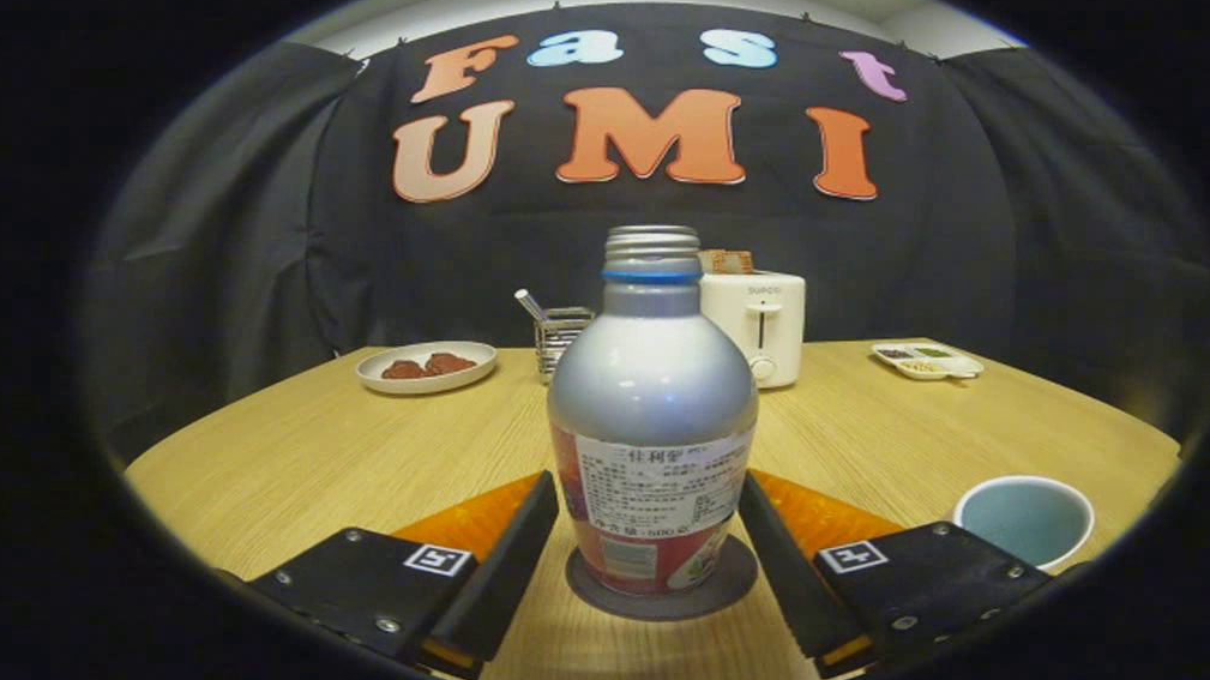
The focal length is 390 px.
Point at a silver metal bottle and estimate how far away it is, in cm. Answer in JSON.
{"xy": [652, 410], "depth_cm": 9.8}
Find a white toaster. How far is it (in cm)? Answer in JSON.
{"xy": [757, 325], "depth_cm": 36.8}
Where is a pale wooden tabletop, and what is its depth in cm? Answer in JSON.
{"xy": [315, 459], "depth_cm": 23.8}
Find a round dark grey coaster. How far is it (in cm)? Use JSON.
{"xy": [662, 593], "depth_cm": 13.0}
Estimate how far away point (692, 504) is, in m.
0.11
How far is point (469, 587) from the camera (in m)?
0.07
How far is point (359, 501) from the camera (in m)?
0.20
